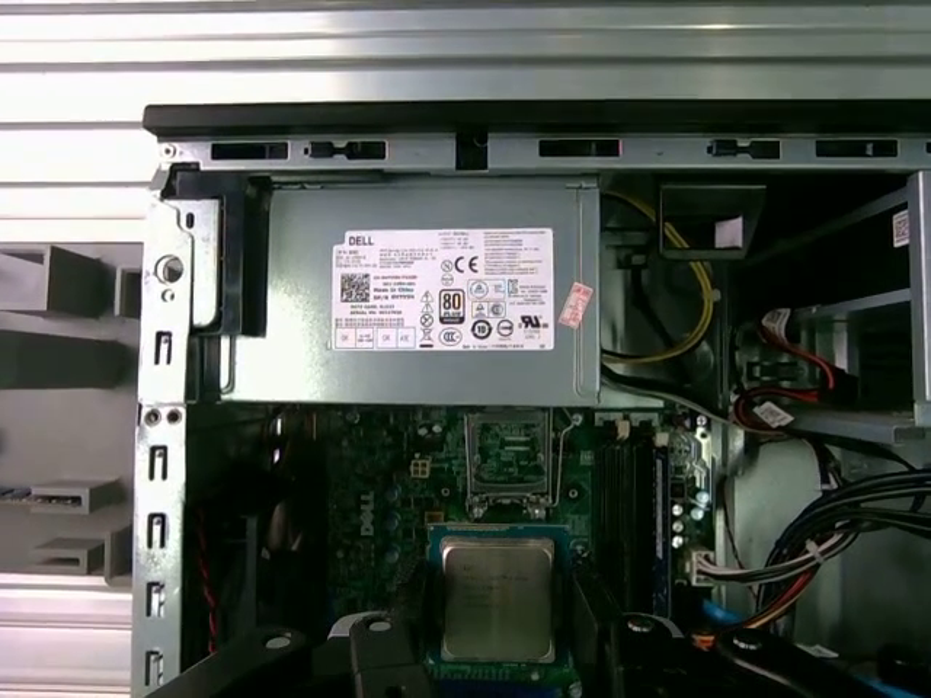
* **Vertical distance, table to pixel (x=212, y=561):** 6.1 inches.
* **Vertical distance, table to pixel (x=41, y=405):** 0.0 inches.
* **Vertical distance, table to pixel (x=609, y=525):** 0.7 inches.
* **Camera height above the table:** 14.0 inches.
